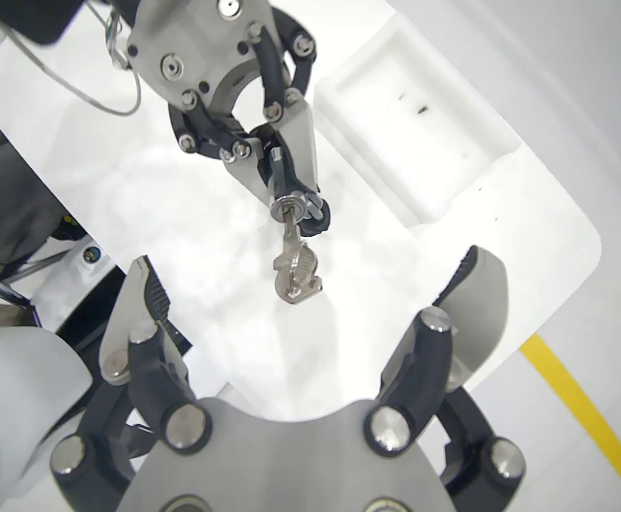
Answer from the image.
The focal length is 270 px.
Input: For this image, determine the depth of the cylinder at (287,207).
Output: Somewhere near 15.1 centimeters.
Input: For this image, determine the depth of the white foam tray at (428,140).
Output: Somewhere near 40.0 centimeters.
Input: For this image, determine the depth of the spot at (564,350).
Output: Somewhere near 111.1 centimeters.
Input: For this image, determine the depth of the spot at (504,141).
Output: Somewhere near 37.4 centimeters.
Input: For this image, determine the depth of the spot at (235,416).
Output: Somewhere near 6.2 centimeters.
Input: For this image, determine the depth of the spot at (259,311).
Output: Somewhere near 43.6 centimeters.
